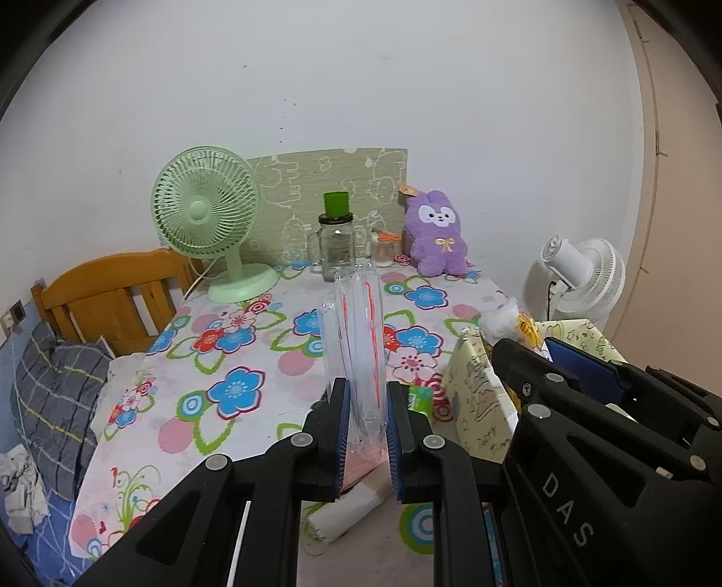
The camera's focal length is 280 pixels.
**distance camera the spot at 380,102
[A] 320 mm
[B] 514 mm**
B

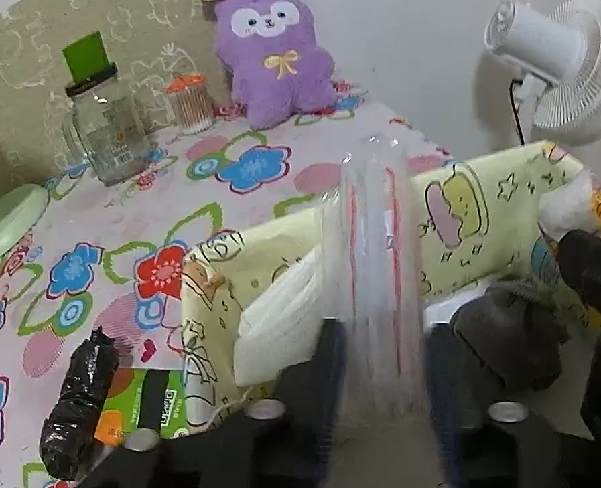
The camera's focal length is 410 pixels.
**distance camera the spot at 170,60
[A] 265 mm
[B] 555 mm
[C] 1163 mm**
B

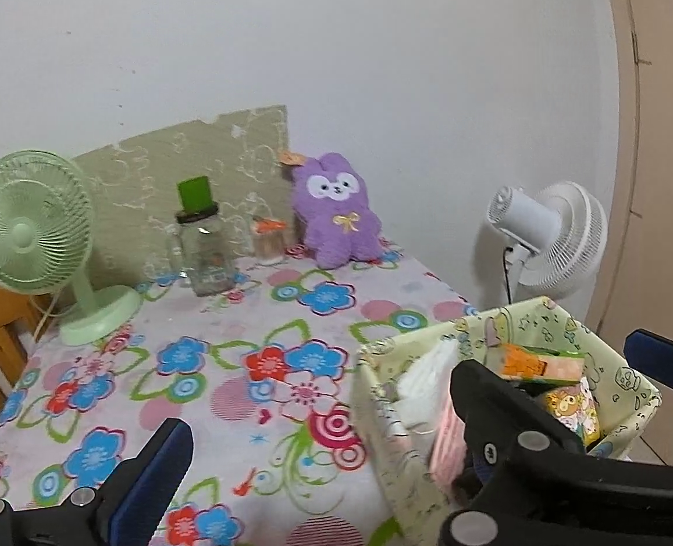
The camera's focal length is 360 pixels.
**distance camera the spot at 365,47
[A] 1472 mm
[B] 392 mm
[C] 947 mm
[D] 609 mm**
D

